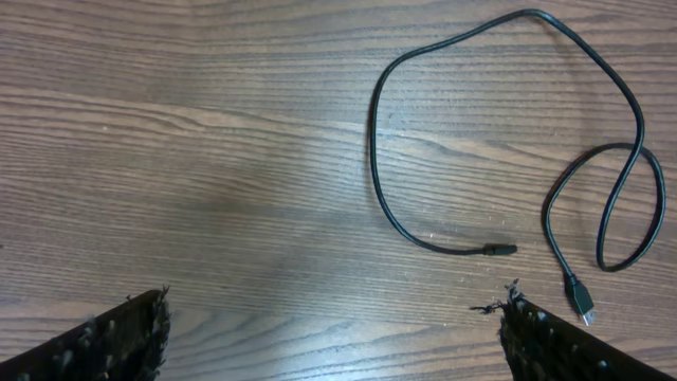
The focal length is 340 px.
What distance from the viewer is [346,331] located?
0.292m

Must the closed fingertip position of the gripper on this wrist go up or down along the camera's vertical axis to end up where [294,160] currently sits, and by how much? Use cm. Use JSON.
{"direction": "up", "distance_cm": 5.8}

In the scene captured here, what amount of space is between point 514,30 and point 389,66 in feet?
0.366

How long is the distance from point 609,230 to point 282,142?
11.82 inches

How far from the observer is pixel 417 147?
0.286 metres

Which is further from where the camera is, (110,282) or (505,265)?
(505,265)

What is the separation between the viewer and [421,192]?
28.9 cm

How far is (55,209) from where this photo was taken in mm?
264

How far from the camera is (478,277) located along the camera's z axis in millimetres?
299

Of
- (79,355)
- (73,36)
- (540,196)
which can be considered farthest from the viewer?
(540,196)

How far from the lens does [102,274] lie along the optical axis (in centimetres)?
27.1

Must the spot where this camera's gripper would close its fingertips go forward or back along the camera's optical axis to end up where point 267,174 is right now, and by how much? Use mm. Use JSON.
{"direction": "forward", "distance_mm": 181}

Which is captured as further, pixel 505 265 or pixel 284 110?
pixel 505 265

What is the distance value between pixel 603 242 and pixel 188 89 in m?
0.380

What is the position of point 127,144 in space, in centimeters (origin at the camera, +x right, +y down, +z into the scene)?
(-16.5, -3.6, 26.5)

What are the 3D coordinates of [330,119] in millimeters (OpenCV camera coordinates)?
(-7, -58, 278)

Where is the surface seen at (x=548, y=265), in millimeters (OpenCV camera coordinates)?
(186, 66, 304)

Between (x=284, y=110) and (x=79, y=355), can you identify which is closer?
(x=79, y=355)

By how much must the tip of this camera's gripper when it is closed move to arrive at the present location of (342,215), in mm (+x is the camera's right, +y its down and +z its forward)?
(3, -14, 189)

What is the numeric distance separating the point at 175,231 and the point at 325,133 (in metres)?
0.143

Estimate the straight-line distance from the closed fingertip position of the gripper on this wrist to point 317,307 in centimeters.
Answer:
20.4

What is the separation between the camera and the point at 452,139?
28.8 cm

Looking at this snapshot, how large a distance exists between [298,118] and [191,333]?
197 millimetres

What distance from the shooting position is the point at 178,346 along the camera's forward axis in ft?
0.920

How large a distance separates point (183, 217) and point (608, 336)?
392 millimetres

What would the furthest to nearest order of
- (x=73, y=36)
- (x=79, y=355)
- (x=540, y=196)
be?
(x=540, y=196) → (x=73, y=36) → (x=79, y=355)

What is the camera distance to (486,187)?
11.56 inches
